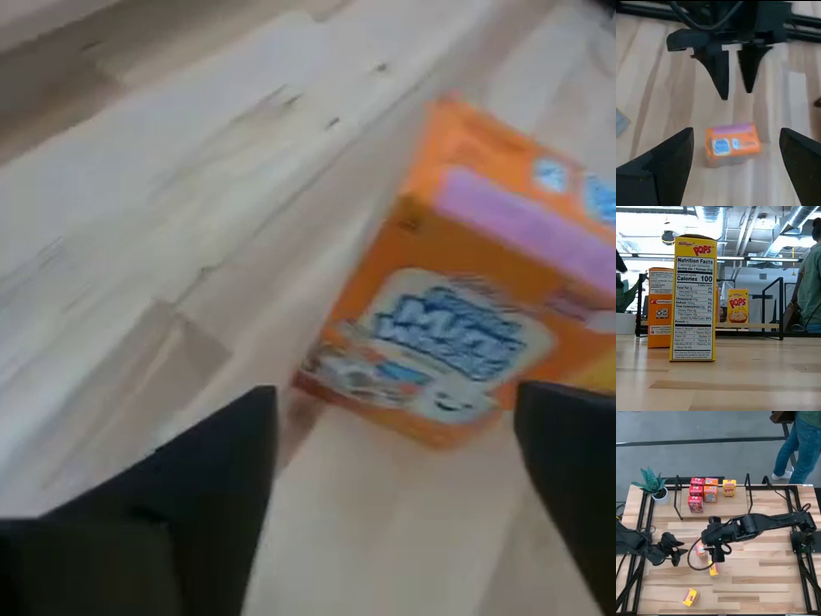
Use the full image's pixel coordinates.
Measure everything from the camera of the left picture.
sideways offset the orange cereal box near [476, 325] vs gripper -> Looks like 0.031 m to the right.
